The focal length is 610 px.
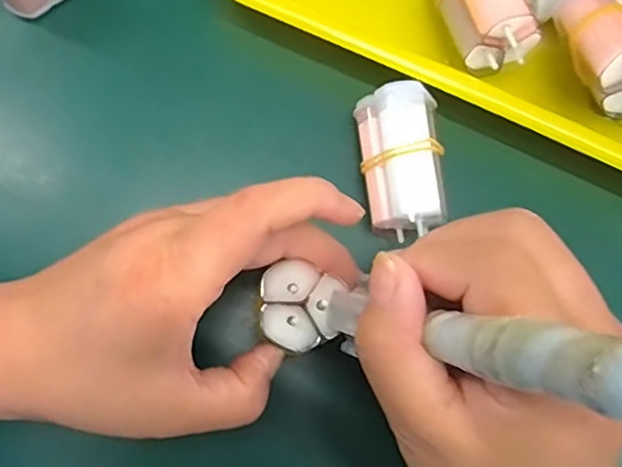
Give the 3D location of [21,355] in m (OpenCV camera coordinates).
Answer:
(-0.102, 0.043, 0.205)

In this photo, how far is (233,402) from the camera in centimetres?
22.1

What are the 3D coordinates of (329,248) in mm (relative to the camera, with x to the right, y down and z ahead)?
(6, 6, 240)

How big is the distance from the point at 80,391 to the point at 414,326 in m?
0.114

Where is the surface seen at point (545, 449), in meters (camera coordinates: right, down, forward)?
(0.063, 0.059, 0.175)

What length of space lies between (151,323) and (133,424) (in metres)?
0.044

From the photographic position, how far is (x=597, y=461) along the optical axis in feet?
0.583

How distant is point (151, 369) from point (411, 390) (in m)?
0.085

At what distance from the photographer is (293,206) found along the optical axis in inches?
8.20

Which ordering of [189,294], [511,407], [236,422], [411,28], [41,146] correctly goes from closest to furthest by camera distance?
[511,407], [189,294], [236,422], [41,146], [411,28]

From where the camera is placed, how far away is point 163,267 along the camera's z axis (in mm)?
196

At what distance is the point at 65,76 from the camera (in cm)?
30.4

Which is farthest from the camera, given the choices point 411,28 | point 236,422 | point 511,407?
point 411,28

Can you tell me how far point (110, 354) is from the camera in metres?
0.197

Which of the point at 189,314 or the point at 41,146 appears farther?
the point at 41,146

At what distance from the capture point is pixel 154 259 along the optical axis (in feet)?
0.651

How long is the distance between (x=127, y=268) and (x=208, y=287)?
0.029 m

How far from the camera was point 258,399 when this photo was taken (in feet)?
0.741

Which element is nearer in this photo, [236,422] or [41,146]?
[236,422]

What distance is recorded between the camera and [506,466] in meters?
0.179

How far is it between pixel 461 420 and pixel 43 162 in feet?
0.752

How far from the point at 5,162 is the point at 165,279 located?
15.4 centimetres

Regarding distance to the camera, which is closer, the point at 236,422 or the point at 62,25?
the point at 236,422
